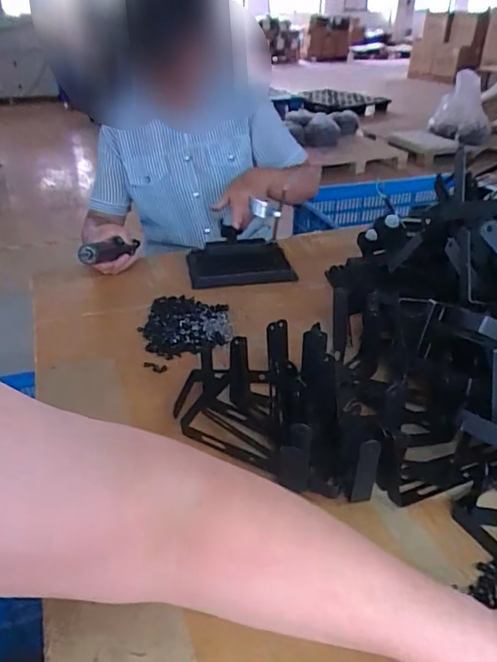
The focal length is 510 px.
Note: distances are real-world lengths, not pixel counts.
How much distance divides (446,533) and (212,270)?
1.820 ft

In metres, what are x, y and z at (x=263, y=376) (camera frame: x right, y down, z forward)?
(0.019, 0.057, 0.631)

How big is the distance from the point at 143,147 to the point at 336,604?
99.8 centimetres

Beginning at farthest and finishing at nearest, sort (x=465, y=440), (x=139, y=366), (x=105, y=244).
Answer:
(x=105, y=244) → (x=139, y=366) → (x=465, y=440)

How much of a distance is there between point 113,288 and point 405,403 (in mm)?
521

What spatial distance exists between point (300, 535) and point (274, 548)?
0.018 metres

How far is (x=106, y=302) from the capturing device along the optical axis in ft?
2.695

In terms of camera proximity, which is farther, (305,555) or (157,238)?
(157,238)

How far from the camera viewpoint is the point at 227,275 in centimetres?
86.4

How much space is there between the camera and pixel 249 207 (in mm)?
934

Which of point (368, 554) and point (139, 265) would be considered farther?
point (139, 265)

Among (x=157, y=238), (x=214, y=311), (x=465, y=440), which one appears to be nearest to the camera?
(x=465, y=440)

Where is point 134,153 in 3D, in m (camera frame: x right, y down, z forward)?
(-0.242, -0.376, 1.083)

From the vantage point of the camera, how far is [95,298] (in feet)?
2.748

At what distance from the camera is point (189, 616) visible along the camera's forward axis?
0.394m

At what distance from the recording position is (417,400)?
1.949 ft

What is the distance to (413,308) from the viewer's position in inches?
24.71

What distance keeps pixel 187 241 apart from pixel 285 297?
0.378 metres

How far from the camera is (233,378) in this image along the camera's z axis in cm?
61.7

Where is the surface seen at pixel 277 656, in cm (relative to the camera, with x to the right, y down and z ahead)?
(2.1, 23.8, 37.4)

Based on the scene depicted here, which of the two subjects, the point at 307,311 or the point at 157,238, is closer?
the point at 307,311

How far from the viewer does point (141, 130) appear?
110.6 centimetres

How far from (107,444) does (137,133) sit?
0.987 m
